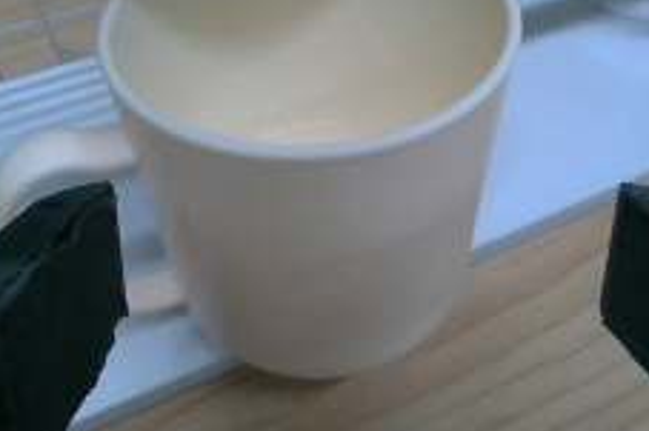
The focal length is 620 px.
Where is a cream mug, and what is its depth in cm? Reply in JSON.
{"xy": [310, 41], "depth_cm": 16.9}
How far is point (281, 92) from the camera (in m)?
0.18
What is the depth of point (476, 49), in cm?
13.8
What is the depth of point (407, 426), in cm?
17.6
